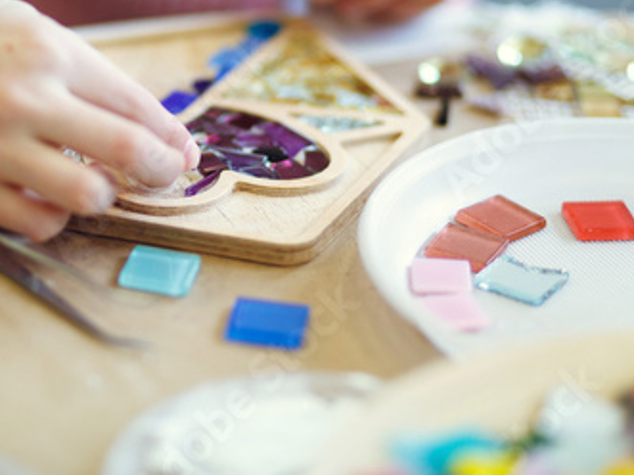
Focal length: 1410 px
Relative to the camera, the wooden craft board at (x=244, y=196) sits at a depth of 41.9cm.
